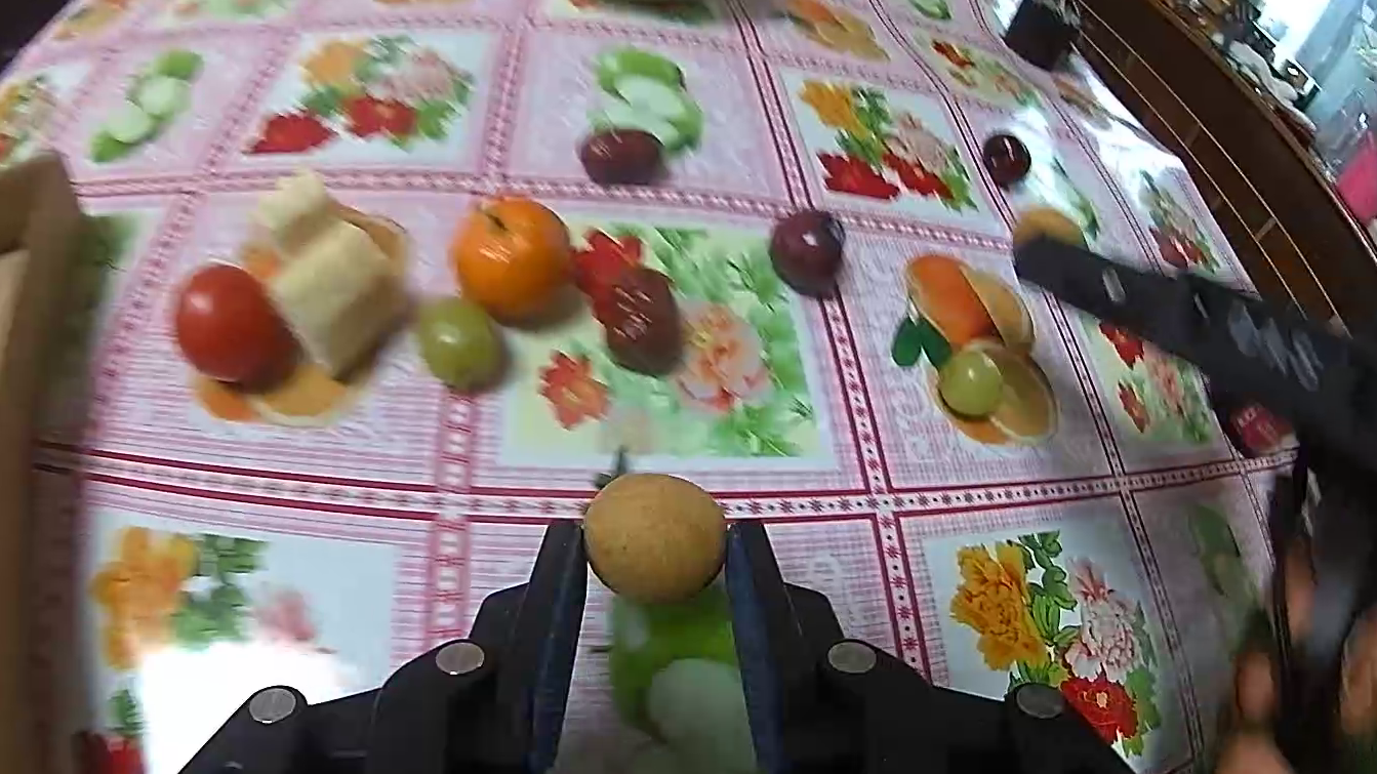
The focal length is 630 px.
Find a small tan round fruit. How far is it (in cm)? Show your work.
Pixel: (655, 539)
Opposite edges: (637, 604), (670, 476)
Size in pixels = √((670 - 637)² + (604 - 476)²) = 132 px
Actual size ≈ 2.6 cm
Depth = focal length × actual size / size in pixels = 630 × 2.6 / 132 = 12.4 cm
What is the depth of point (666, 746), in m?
0.133
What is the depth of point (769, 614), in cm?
9.0
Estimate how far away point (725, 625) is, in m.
0.153
